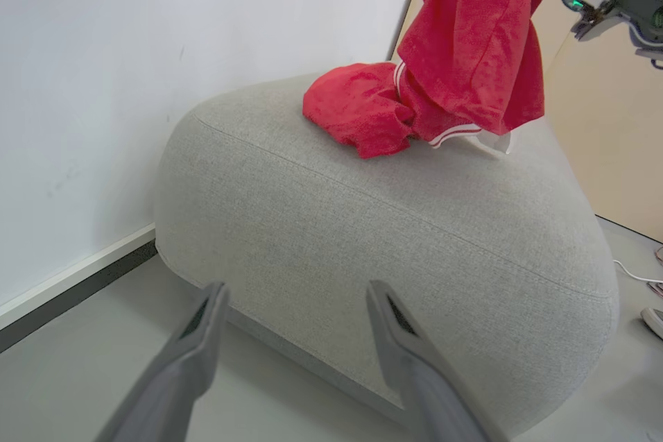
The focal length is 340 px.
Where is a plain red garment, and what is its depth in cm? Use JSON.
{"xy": [354, 112], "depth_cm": 33.8}
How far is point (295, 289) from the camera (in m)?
0.395
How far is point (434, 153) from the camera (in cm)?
38.3
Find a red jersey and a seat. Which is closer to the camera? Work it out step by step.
Red jersey: pixel (469, 63), depth: about 29.4 cm
Seat: pixel (399, 250), depth: about 33.2 cm
Compare the depths: 29.4 < 33.2
Answer: red jersey
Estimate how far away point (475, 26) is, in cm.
28.1
